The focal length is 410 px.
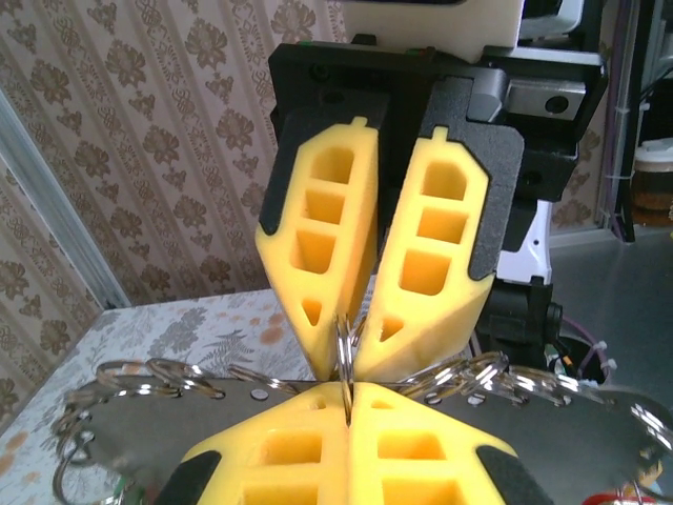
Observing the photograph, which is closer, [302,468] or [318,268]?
[302,468]

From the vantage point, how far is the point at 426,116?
10.6 centimetres

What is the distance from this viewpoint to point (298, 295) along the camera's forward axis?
97 millimetres

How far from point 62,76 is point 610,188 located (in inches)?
36.85

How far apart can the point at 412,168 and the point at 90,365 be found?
79.1cm

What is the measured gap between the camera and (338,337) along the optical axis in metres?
0.092

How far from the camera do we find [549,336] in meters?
0.432

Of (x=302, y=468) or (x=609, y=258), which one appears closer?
(x=302, y=468)

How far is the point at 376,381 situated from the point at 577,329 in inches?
21.66

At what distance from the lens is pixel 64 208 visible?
795 mm

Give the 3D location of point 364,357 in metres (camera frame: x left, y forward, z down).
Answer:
(-0.005, 0.091, 0.023)

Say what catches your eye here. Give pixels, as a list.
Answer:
- keyring (345,342)

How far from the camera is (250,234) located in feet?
2.663

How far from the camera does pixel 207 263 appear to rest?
85.7 centimetres

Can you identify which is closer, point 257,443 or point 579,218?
point 257,443

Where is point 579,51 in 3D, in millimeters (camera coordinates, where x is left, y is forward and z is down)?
(-231, 391, -195)

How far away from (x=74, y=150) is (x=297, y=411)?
846 millimetres

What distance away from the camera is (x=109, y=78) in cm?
66.9
